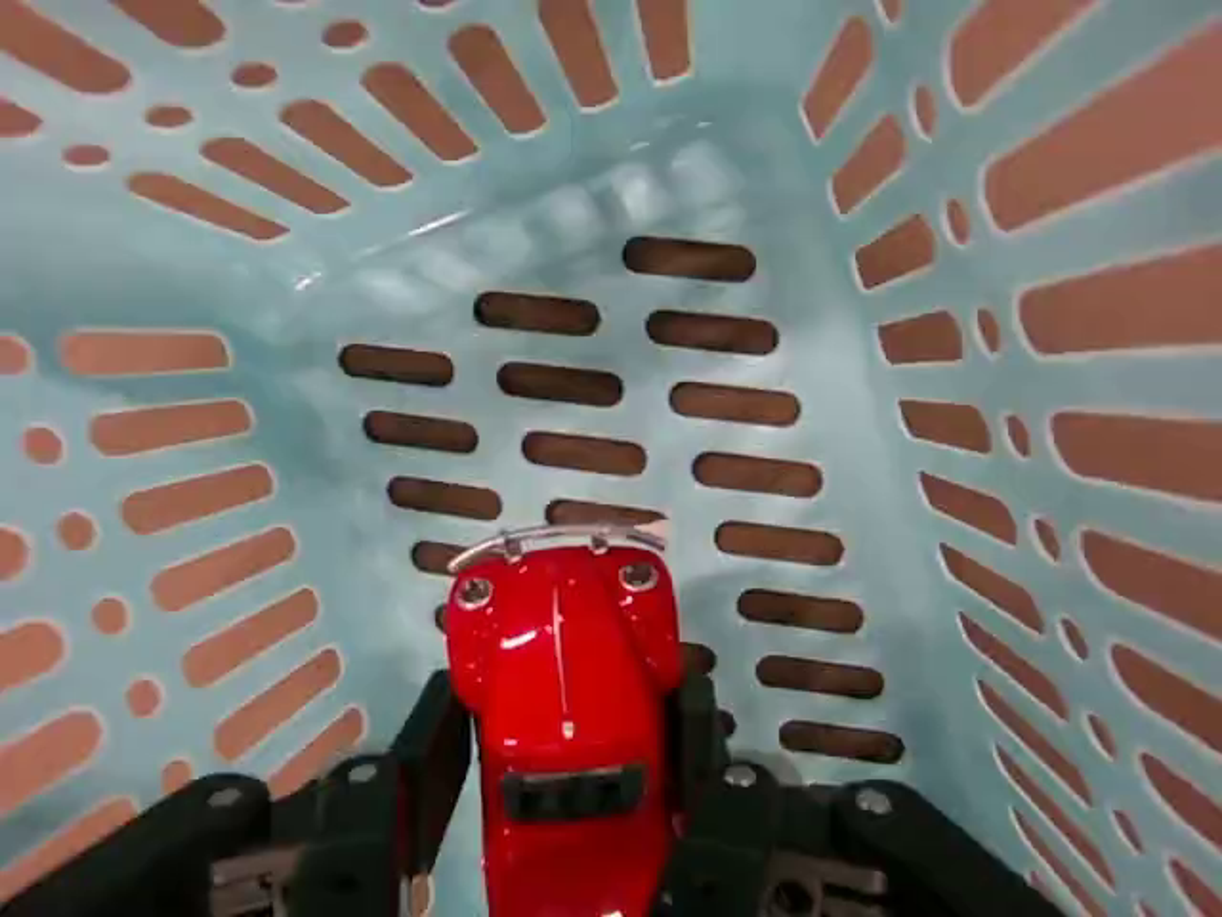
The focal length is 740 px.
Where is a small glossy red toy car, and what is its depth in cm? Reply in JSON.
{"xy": [562, 631], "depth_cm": 13.1}
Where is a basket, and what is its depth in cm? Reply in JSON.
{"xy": [837, 287], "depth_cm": 20.1}
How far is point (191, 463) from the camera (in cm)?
18.8
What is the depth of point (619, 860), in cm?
12.6
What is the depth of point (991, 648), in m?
0.185
